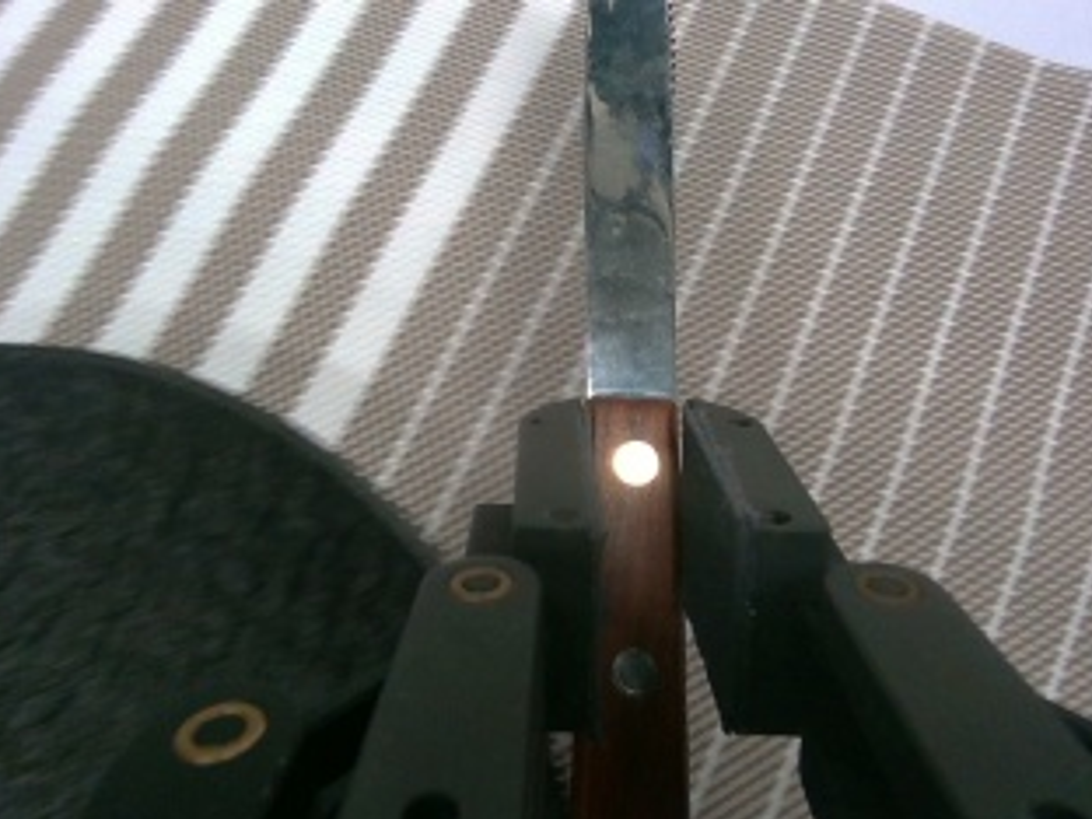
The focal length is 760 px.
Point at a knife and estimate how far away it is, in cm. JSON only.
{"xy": [631, 757], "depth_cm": 8.4}
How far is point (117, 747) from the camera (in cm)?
12.7
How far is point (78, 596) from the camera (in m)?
0.131
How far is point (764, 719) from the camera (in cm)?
7.6
